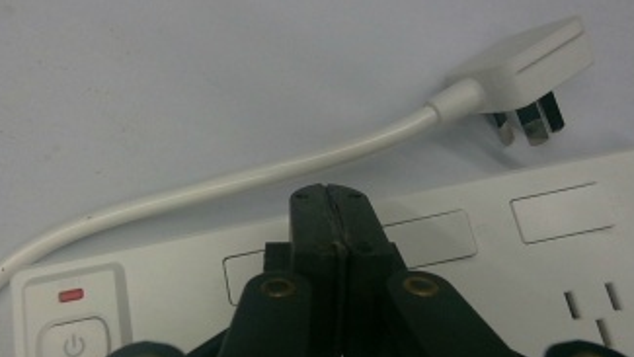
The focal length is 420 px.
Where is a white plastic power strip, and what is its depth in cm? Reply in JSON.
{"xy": [562, 242], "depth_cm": 12.3}
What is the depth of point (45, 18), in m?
0.172
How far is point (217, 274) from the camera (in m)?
0.122
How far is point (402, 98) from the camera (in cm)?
16.2
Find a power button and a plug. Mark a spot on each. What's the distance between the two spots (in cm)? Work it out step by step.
Power button: pixel (75, 346), depth ≈ 11.6 cm
Plug: pixel (533, 61), depth ≈ 12.4 cm
Difference across the image ≈ 15.5 cm
Depth difference = 12.4 - 11.6 = 0.8 cm
Distance = √(difference across the image² + depth difference²) = √(15.5² + 0.8²) = 15.5 cm
